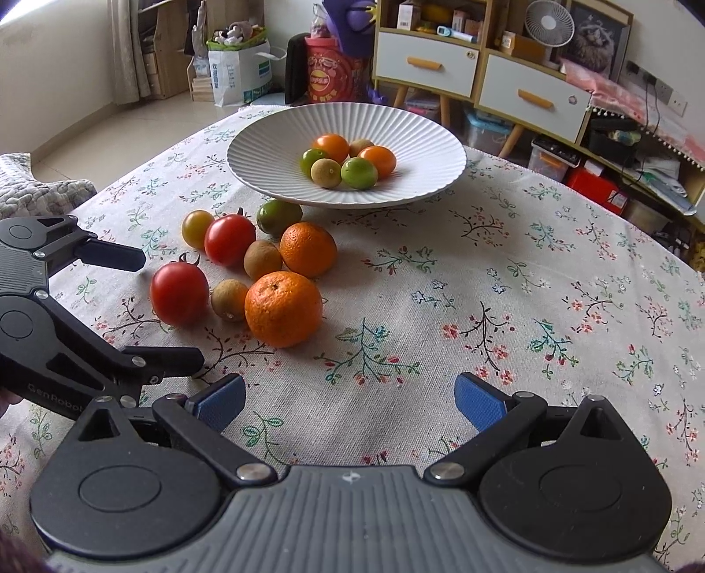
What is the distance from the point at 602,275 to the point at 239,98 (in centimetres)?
160.8

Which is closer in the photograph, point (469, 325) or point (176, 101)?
point (469, 325)

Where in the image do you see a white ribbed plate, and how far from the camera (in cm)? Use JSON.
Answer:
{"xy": [422, 132], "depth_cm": 29.1}

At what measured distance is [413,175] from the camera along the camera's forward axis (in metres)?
0.256

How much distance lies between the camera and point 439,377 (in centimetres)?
16.9

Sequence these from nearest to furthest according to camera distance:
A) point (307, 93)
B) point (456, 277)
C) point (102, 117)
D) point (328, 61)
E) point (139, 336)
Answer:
1. point (139, 336)
2. point (456, 277)
3. point (328, 61)
4. point (307, 93)
5. point (102, 117)

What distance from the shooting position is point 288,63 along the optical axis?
1041 millimetres

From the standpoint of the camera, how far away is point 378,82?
1051mm

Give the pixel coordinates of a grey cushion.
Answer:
(39, 189)

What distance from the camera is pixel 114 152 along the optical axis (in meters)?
1.076

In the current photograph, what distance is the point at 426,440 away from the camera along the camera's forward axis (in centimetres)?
14.8

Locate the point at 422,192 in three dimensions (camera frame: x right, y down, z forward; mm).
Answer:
(49, -72, 210)

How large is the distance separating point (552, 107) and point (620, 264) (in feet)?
2.807

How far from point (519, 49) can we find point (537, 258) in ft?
3.075

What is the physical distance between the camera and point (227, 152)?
0.239 meters

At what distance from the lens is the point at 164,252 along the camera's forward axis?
22.6cm

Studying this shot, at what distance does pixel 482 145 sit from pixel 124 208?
3.736ft

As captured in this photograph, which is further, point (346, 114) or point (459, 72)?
point (459, 72)

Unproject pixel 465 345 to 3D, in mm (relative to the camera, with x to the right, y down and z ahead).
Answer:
(68, 27, 182)
